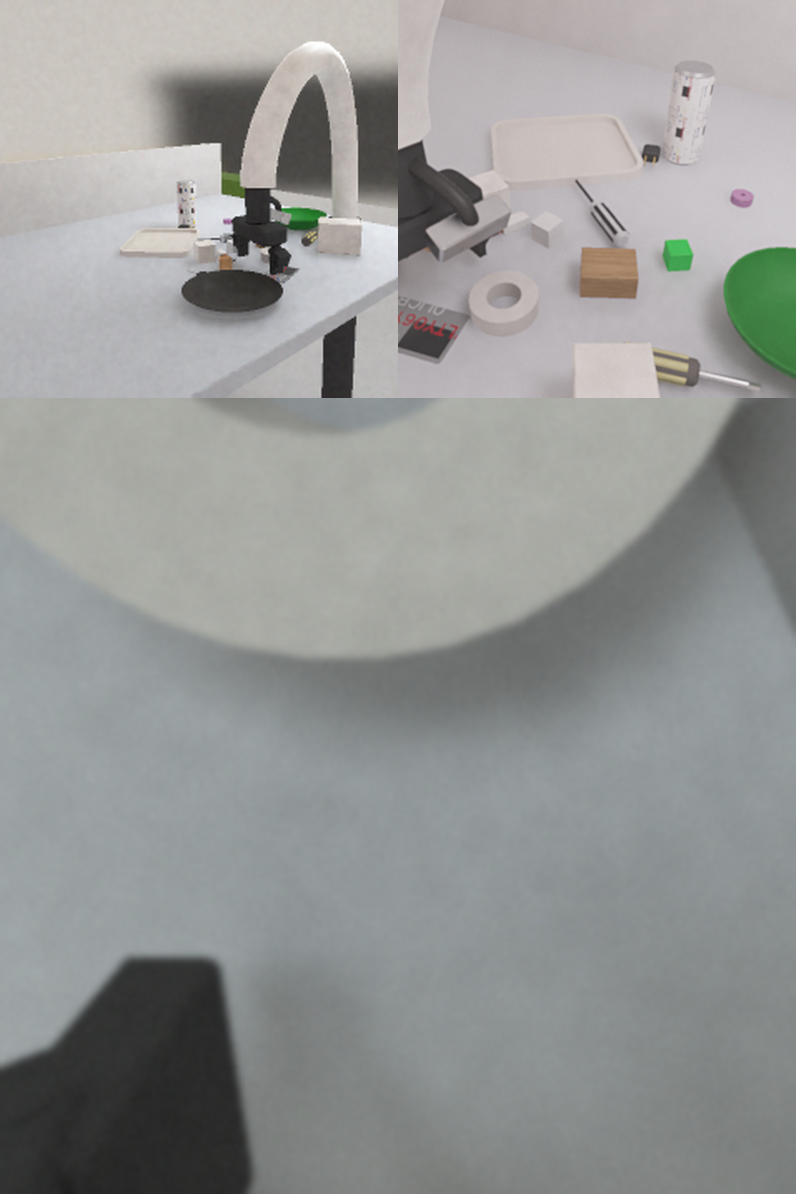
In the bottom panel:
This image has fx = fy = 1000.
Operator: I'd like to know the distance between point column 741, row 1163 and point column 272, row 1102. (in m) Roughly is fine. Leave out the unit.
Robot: 0.05
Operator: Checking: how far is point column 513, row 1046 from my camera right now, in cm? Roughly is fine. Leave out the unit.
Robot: 11
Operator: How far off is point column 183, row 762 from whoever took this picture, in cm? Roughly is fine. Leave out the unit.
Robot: 10
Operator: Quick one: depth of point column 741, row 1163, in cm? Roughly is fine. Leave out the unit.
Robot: 11
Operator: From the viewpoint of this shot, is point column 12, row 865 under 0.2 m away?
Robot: yep
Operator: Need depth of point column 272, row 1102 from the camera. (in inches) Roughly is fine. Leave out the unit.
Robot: 5
